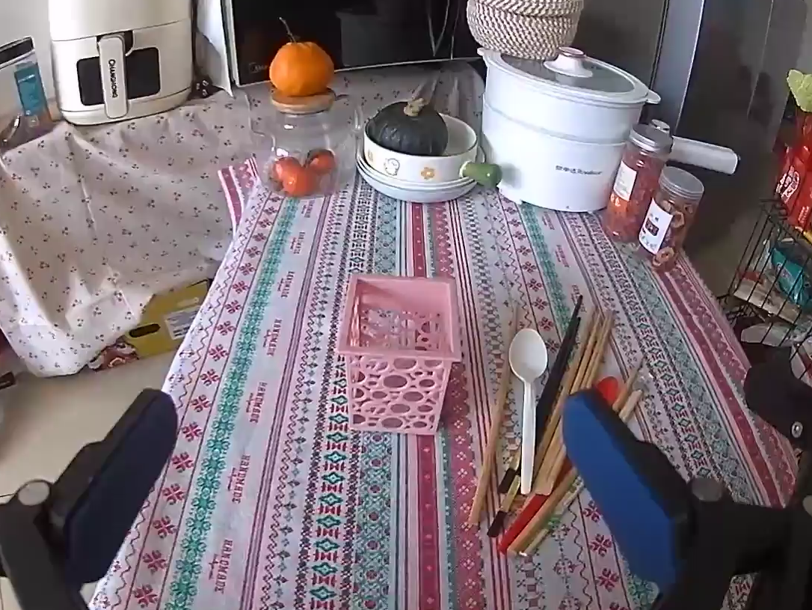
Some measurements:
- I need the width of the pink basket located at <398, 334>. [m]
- 0.074 metres.
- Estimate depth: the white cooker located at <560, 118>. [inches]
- 19.2 inches.
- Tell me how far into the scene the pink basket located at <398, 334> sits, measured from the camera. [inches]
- 14.2 inches.
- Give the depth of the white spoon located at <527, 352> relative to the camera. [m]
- 0.393 metres.
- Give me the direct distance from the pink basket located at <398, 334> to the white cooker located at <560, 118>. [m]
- 0.328 metres.
